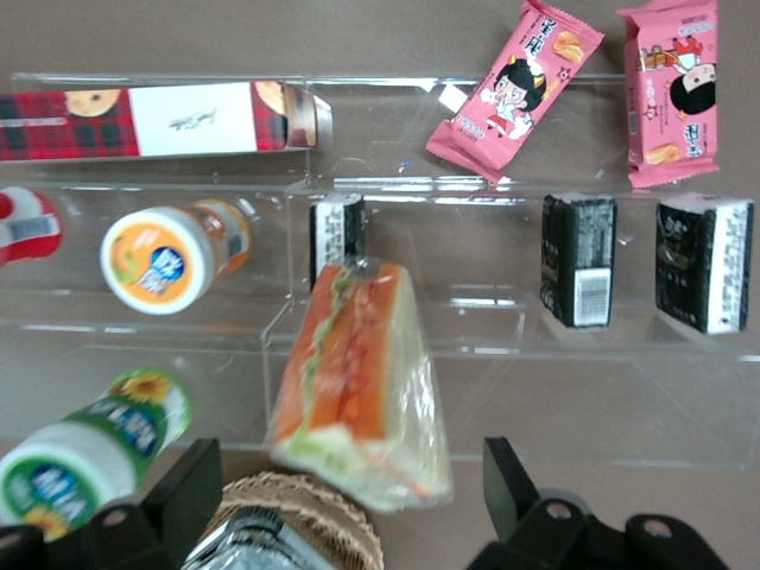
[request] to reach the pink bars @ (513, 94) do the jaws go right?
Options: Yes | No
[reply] Yes
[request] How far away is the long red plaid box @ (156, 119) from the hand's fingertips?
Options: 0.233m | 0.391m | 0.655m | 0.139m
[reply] 0.233m
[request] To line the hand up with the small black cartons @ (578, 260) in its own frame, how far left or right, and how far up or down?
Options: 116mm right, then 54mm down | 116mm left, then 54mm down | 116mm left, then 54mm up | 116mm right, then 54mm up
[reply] 116mm right, then 54mm up
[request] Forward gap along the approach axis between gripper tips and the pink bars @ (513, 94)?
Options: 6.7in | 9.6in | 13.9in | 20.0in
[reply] 6.7in
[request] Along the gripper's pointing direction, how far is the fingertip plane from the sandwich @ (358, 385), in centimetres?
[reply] 2.1cm
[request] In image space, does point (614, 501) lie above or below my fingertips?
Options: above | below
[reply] below
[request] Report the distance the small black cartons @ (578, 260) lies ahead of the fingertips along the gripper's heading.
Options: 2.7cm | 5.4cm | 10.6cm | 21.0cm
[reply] 10.6cm
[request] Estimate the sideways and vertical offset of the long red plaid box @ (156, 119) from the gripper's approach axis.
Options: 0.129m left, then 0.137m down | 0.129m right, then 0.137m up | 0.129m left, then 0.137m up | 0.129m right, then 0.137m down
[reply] 0.129m left, then 0.137m up
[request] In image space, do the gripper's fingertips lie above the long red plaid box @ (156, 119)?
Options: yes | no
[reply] no
